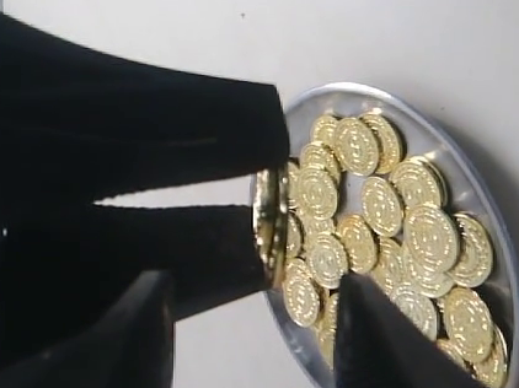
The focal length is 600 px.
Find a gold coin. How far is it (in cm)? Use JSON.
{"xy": [381, 201], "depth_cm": 32.2}
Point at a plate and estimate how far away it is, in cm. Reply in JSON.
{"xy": [343, 100], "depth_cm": 33.1}
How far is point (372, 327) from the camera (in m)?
0.094
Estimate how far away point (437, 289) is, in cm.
29.9
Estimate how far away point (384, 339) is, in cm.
9.0
